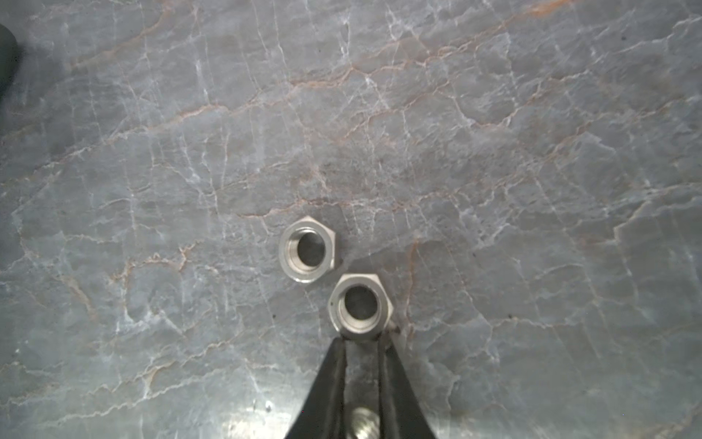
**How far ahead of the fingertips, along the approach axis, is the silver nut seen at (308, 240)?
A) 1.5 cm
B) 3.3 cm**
B

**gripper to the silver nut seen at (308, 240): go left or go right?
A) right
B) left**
B

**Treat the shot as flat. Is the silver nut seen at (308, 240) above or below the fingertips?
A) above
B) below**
A

